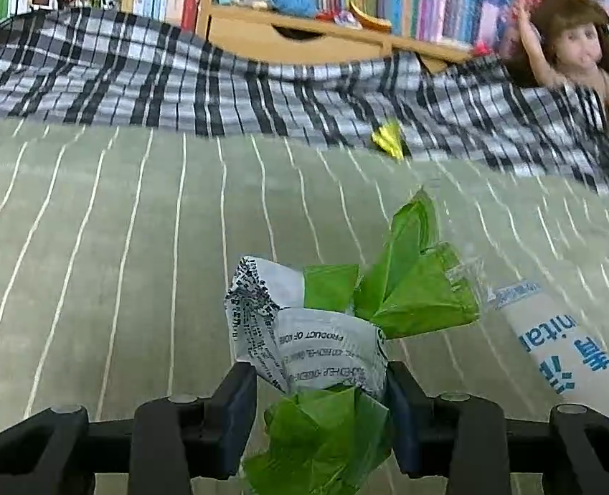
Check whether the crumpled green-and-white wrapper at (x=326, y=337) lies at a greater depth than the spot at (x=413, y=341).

no

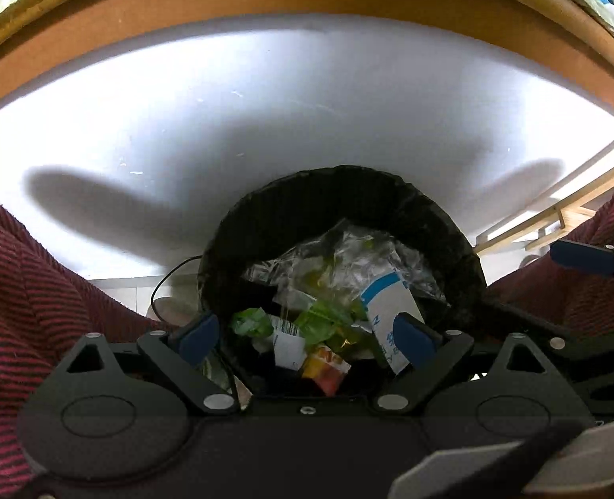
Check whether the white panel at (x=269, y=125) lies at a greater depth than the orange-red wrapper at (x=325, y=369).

no

